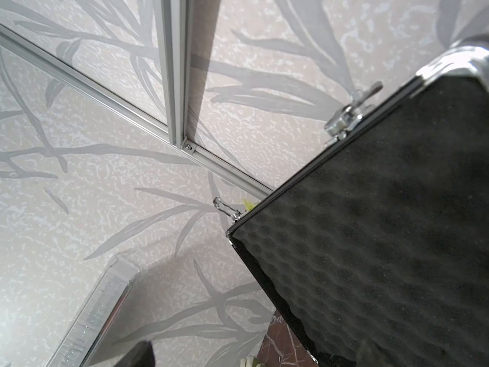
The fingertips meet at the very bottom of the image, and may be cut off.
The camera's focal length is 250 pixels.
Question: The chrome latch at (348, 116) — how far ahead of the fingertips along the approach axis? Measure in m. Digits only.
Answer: 0.067

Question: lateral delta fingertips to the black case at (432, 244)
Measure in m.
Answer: 0.099 right

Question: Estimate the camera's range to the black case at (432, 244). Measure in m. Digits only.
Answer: 0.138

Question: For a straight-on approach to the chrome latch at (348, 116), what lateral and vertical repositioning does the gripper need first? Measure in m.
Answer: 0.046 right, 0.071 up

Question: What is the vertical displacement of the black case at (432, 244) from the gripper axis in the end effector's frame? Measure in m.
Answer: 0.010 up

